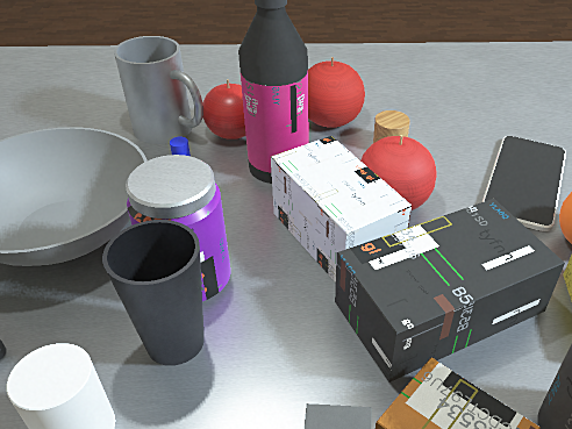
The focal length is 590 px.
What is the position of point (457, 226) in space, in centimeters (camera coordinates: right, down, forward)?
(14.9, 1.0, 49.6)

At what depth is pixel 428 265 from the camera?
1.513 feet

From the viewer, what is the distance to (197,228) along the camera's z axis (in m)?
0.466

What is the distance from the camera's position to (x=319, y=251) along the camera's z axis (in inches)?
21.38

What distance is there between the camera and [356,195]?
0.515m

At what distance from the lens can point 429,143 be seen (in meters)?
0.704

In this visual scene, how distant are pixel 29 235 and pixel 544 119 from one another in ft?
2.030

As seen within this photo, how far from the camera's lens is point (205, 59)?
0.876 meters

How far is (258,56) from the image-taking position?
1.839 ft

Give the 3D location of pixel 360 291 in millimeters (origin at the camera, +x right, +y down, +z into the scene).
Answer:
(59, 60, 452)

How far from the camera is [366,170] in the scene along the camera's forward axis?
21.40 inches

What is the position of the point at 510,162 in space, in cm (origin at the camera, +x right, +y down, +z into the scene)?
(26.1, -6.1, 65.7)

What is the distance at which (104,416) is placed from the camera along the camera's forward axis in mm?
417
